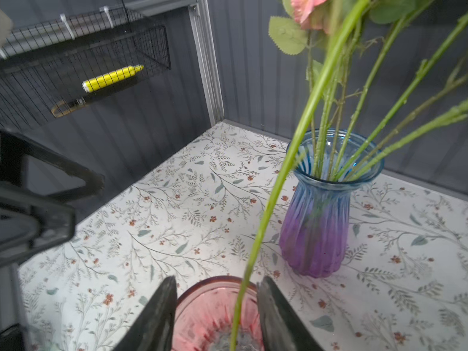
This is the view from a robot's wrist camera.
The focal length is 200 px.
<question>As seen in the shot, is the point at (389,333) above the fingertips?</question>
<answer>no</answer>
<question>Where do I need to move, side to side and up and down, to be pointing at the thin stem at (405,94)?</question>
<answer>19.0 centimeters right; 6.4 centimeters up</answer>
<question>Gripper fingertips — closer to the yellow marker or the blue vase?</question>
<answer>the blue vase</answer>
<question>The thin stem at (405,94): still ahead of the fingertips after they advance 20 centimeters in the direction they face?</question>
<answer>no</answer>
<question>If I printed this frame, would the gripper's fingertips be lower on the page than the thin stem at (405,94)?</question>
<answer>yes</answer>
